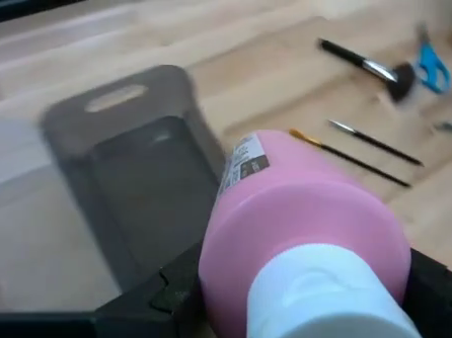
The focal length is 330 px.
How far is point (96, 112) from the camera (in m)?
0.316
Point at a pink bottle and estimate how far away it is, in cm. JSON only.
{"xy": [304, 271], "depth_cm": 6.0}
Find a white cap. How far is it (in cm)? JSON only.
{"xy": [327, 318], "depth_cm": 4.7}
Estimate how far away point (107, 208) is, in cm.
34.2
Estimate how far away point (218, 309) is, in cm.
7.4
